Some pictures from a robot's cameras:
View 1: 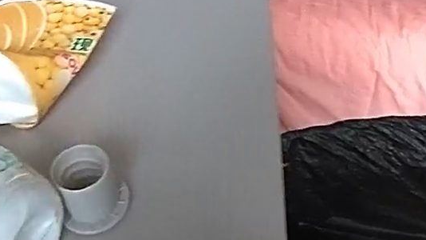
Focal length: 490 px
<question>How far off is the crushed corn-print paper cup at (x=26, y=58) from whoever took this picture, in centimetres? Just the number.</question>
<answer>20.6</answer>
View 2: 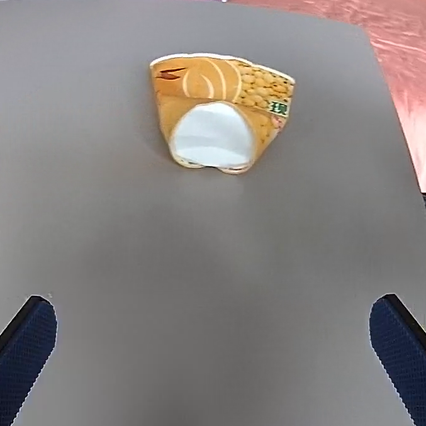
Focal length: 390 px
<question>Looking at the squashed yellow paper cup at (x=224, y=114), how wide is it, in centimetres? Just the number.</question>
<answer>7.4</answer>
